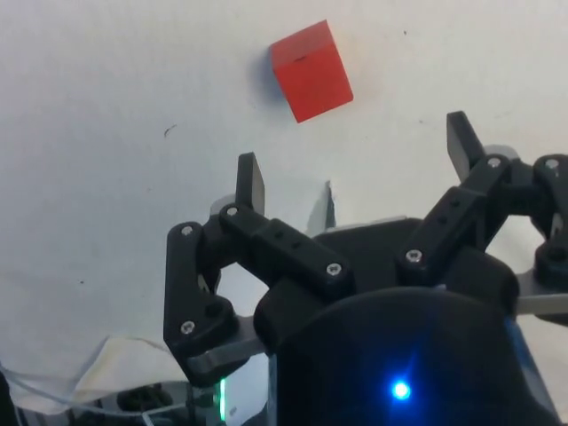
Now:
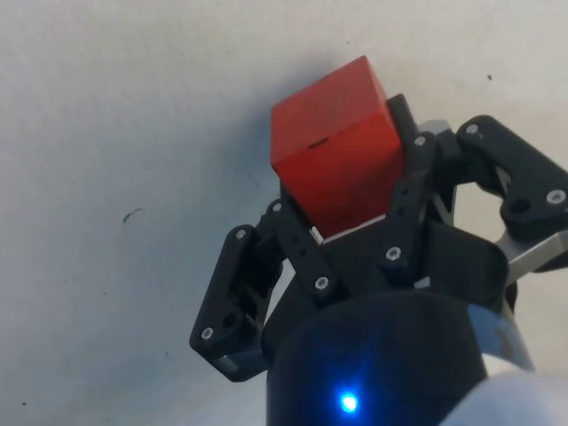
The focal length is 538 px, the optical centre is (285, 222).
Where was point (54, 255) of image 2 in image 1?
[115, 160]
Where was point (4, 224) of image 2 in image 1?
[82, 135]
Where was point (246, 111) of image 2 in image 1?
[249, 54]
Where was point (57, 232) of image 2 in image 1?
[118, 142]
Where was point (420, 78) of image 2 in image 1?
[361, 33]
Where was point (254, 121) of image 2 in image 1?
[254, 61]
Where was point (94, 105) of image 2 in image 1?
[149, 50]
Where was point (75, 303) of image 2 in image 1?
[127, 198]
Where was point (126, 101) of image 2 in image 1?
[170, 47]
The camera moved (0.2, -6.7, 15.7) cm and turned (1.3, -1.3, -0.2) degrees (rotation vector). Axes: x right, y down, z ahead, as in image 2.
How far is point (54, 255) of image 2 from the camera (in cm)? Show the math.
Same point in image 1: (115, 160)
Lens distortion: small
With the camera's turn undone = (115, 160) rotated by (-1.3, 1.3, 0.2) degrees = (129, 172)
Parallax in y = 172 − 255 = -83 px
Pixels from centre = 172 − 222 = -50 px
Depth = (focal length × move down − pixels from centre × move ahead) / parallax = (538 × (-6.7) − (-50) × 15.7) / (-83) = (-3604.6 − (-785)) / (-83) = -2819.6 / (-83) = 34.0 cm
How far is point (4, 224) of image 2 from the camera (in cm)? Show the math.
Same point in image 1: (82, 135)
Lens distortion: small
With the camera's turn undone = (82, 135) rotated by (-1.3, 1.3, 0.2) degrees = (97, 147)
Parallax in x = 97 − 4 = 93 px
Pixels from centre = 97 − 285 = -188 px
Depth = (focal length × move right − pixels from centre × move ahead) / parallax = (538 × 0.2 − (-188) × 15.7) / 93 = (107.6 − (-2951.6)) / 93 = 3059.2 / 93 = 32.9 cm
